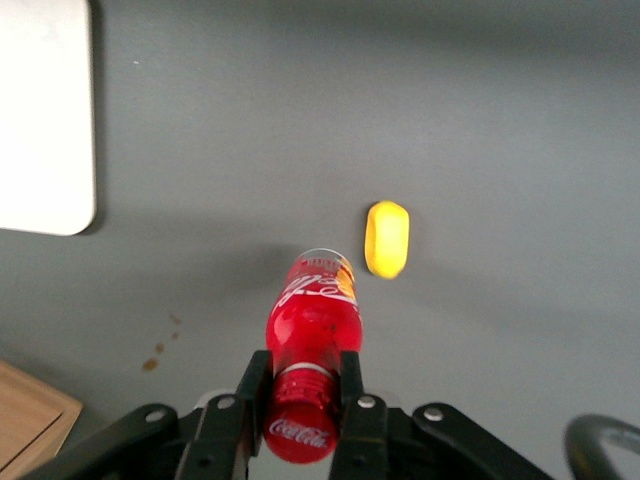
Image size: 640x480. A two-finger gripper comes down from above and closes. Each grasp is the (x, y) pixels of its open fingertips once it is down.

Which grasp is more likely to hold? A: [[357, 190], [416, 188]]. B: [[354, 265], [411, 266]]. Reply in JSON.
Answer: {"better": "B", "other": "misses"}

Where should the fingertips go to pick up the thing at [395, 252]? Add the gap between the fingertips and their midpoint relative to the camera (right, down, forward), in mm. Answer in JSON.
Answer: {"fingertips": [[355, 236], [413, 239]], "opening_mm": 62, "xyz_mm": [65, -3, 421]}

